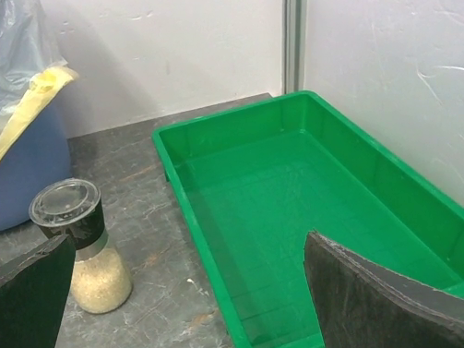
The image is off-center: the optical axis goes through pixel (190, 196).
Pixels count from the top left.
**Question:** Estimate the jar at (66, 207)'s position minus the fingertip point, component-wise along the camera axes x right, y down, z forward, in centimetres.
**Answer:** (-10.4, -0.8, 19.0)

